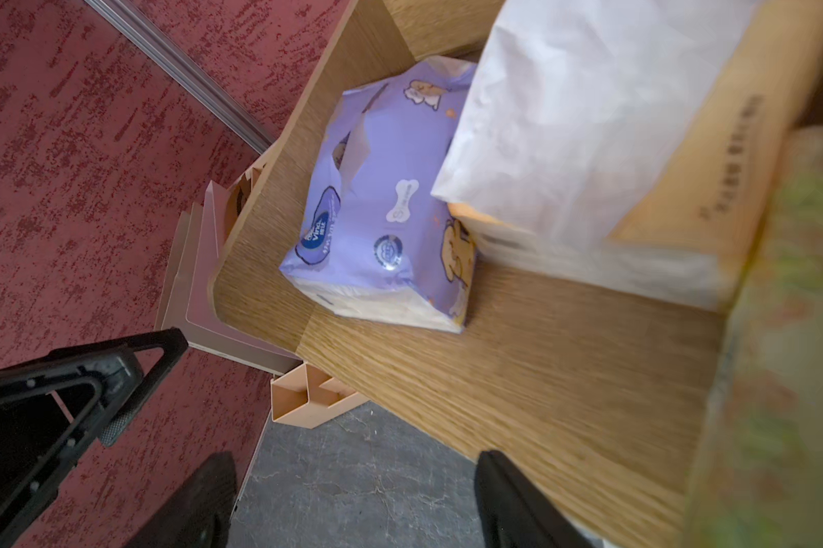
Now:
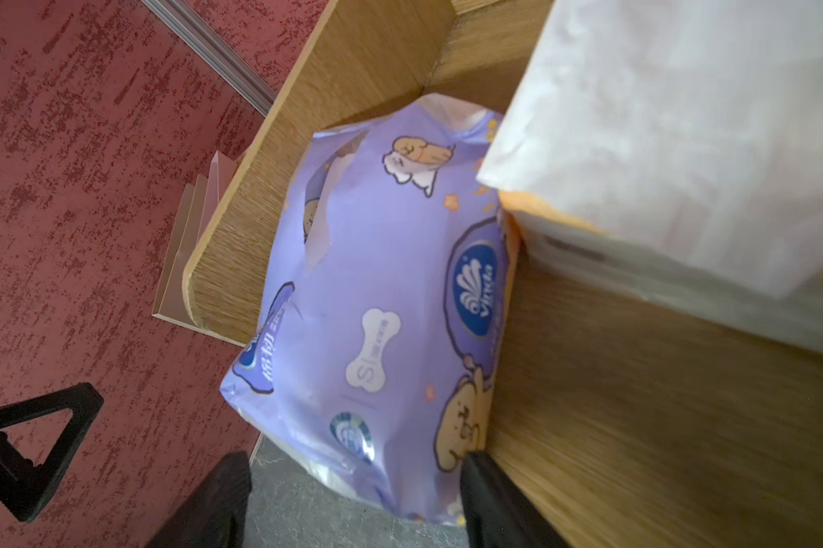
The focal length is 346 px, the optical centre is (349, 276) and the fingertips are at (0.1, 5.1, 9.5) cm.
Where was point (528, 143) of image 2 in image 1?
[458, 170]
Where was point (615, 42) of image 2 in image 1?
[507, 107]
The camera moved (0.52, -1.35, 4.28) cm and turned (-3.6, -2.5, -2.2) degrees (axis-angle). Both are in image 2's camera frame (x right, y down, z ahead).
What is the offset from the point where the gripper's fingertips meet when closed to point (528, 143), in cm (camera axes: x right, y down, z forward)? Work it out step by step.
Same point in image 1: (458, 170)
Lens distortion: small
With the camera's turn undone = (458, 170) rotated by (3.6, 2.5, 2.2) degrees = (482, 149)
Shift in x = 482 - 528 = -46 px
Pixels from centre = 482 - 349 = 133 px
Depth = (focal length × move right - pixels from centre × move ahead) / shift = (346 × 0.52 - 133 × 4.28) / (-46) = (179.92 - 569.24) / (-46) = -389.32 / (-46) = 8.5 cm
Right of the camera ≈ 4.4 cm
Down from the camera ≈ -3.0 cm
Offset = (right, down, depth) - fingertips = (4.4, -3.0, 8.5) - (0.1, 5.1, 9.5) = (4.3, -8.1, -1.0) cm
If I closed now, would that point be between the fingertips? no
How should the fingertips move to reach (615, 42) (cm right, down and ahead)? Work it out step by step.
Same point in image 1: (507, 107)
Lens distortion: small
With the camera's turn undone = (507, 107) rotated by (3.6, 2.5, 2.2) degrees = (539, 82)
Shift in x = 539 - 615 = -76 px
Pixels from centre = 539 - 349 = 190 px
Depth = (focal length × move right - pixels from centre × move ahead) / shift = (346 × 0.52 - 190 × 4.28) / (-76) = (179.92 - 813.2) / (-76) = -633.28 / (-76) = 8.3 cm
Right of the camera ≈ 6.5 cm
Down from the camera ≈ -5.3 cm
Offset = (right, down, depth) - fingertips = (6.5, -5.3, 8.3) - (0.1, 5.1, 9.5) = (6.4, -10.4, -1.2) cm
If I closed now, would that point be between the fingertips? no
